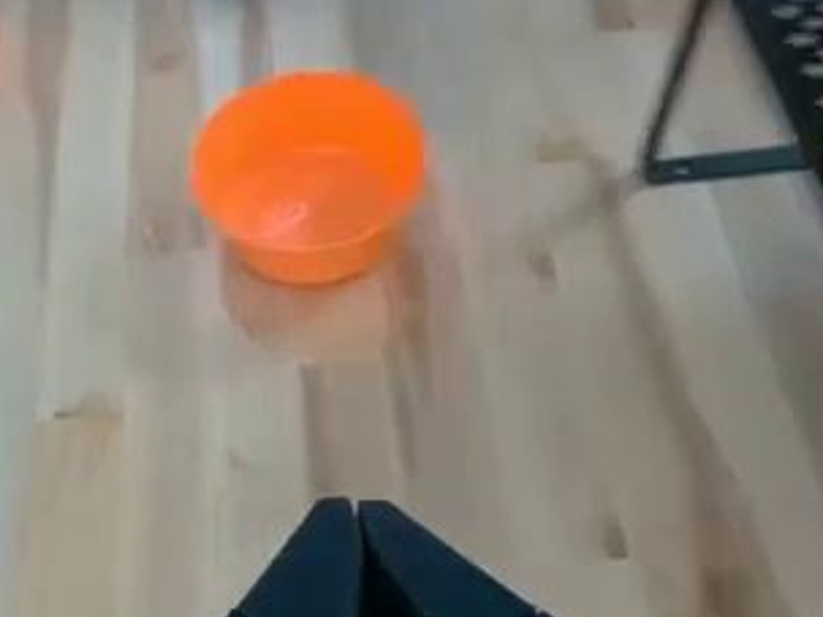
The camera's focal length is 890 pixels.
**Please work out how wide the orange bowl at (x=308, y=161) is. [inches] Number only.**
4.5

